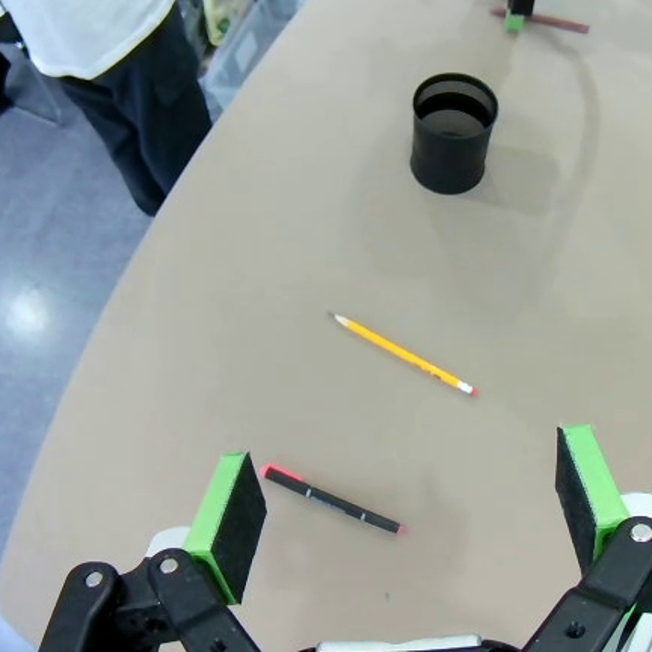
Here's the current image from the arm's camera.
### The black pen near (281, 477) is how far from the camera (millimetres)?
The depth is 464 mm.

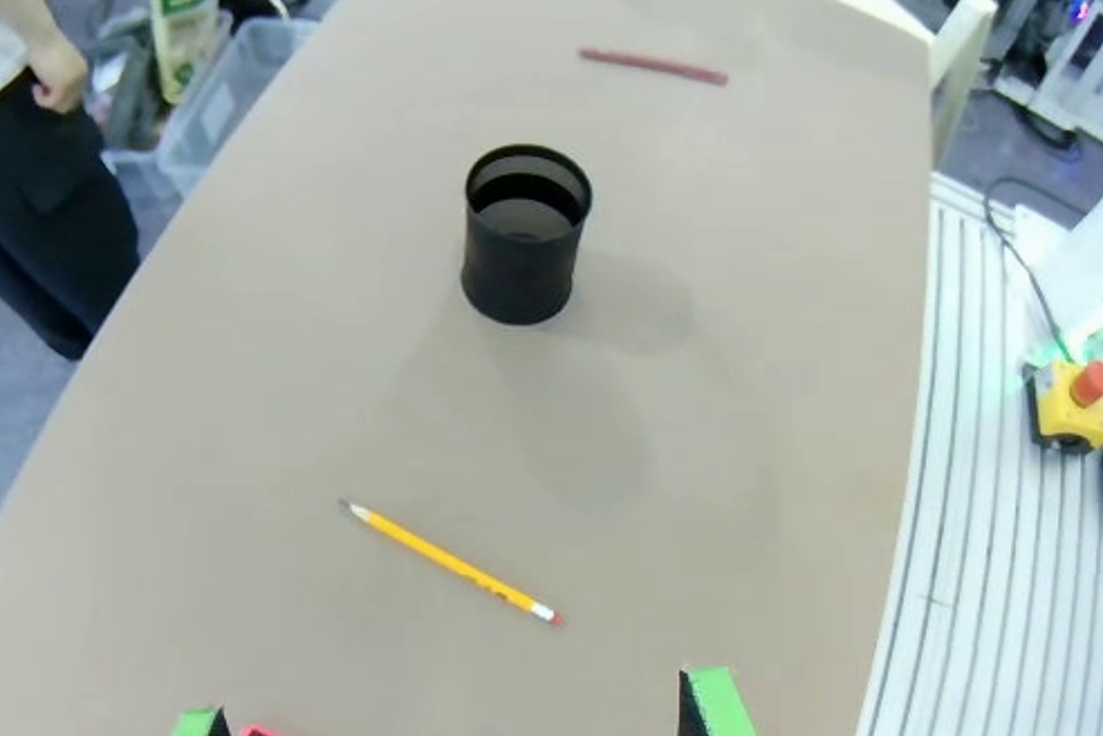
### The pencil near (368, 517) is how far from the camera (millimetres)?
The depth is 521 mm.

